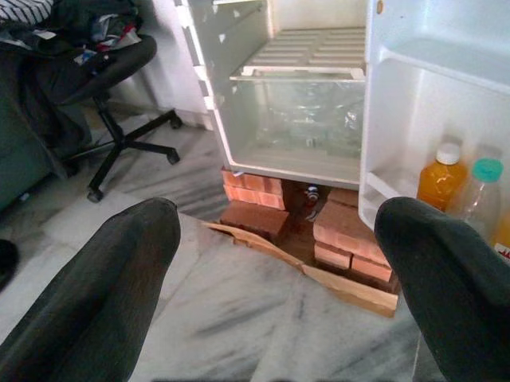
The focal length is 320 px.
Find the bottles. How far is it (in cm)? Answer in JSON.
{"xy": [440, 176], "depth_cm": 46.3}
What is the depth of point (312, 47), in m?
0.789
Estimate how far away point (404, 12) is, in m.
0.395
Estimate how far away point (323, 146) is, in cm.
85.8
